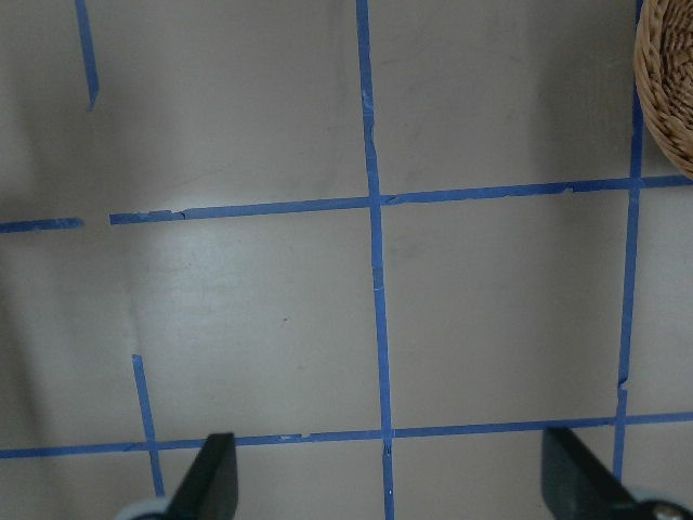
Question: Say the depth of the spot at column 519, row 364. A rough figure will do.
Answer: ~0.50m.

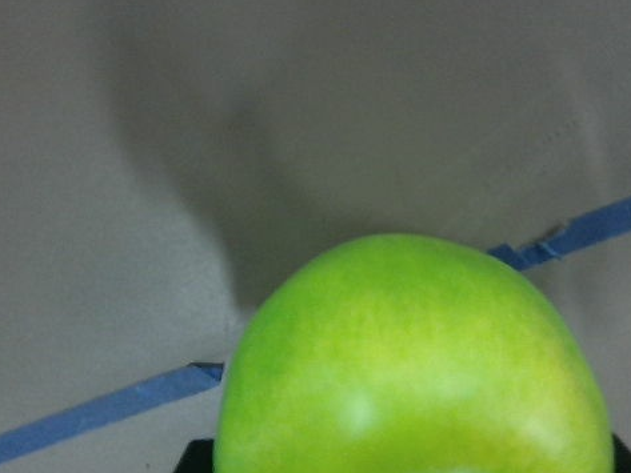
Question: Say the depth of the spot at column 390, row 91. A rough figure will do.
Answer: ~0.14m.

